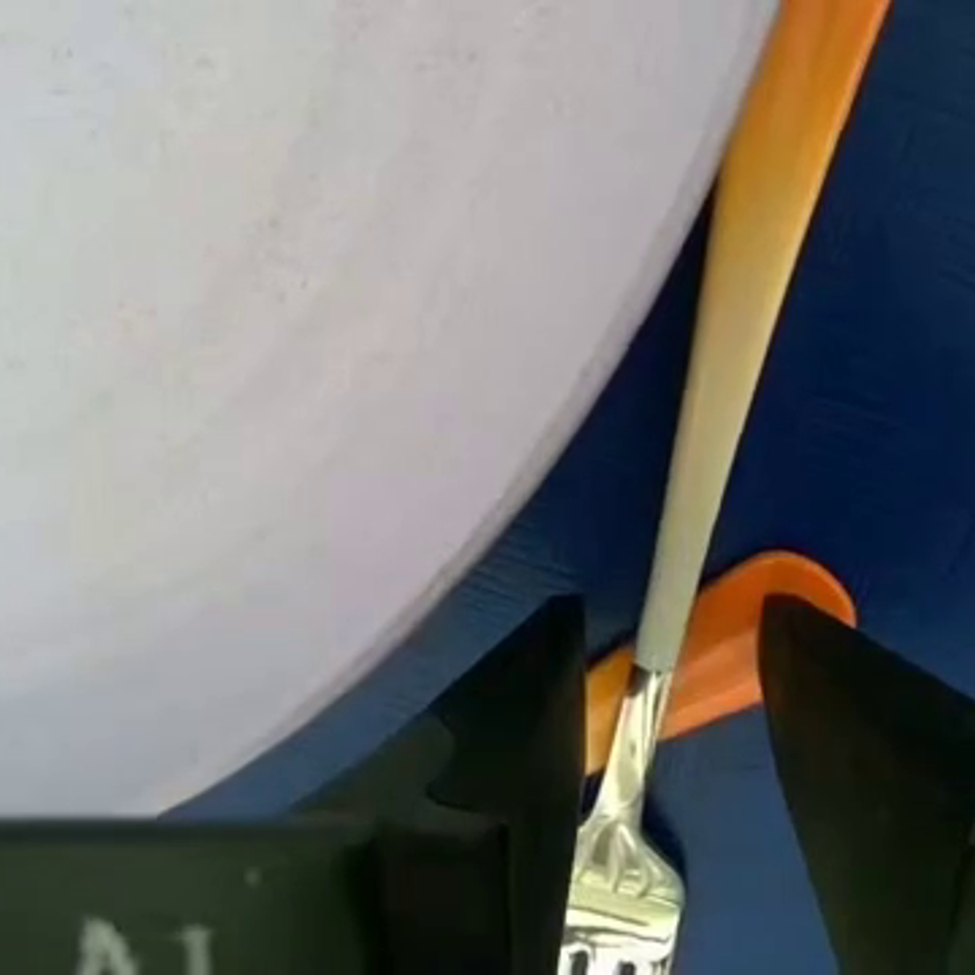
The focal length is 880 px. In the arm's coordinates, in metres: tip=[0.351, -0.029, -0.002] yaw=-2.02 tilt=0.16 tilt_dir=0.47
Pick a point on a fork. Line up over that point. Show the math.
Fork: pixel (629, 892)
Where the gripper would land: (678, 648)
Offset right in the image ≈ -0.006 m
Offset up in the image ≈ -0.038 m
Image right, in the arm's axes = (cos(yaw), sin(yaw)) = (cos(-2.02), sin(-2.02)) = (-0.434, -0.901)
Image up, in the arm's axes = (-sin(yaw), cos(yaw)) = (0.901, -0.434)
Move = offset right × image right + offset up × image up = -0.006 × (-0.434, -0.901) + (-0.038) × (0.901, -0.434) = (-0.032, 0.022) m
New position = tip + move = (0.351, -0.029) + (-0.032, 0.022) = (0.319, -0.007) m
Distance to move = √((-0.032)² + 0.022²) = 0.039 m
Already lined up (within 0.02 m)? 0.039 ≥ 0.02, so no
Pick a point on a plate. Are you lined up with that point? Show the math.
Plate: pixel (196, 266)
Where the gripper would land: (678, 648)
Offset right in the image ≈ -0.053 m
Offset up in the image ≈ 0.046 m
Image right, in the arm's axes = (cos(yaw), sin(yaw)) = (cos(-2.02), sin(-2.02)) = (-0.434, -0.901)
Image up, in the arm's axes = (-sin(yaw), cos(yaw)) = (0.901, -0.434)
Move = offset right × image right + offset up × image up = -0.053 × (-0.434, -0.901) + 0.046 × (0.901, -0.434) = (0.064, 0.028) m
New position = tip + move = (0.351, -0.029) + (0.064, 0.028) = (0.415, -0.001) m
Distance to move = √(0.064² + 0.028²) = 0.070 m
Lined up (within 0.02 m)? 0.070 ≥ 0.02, so no
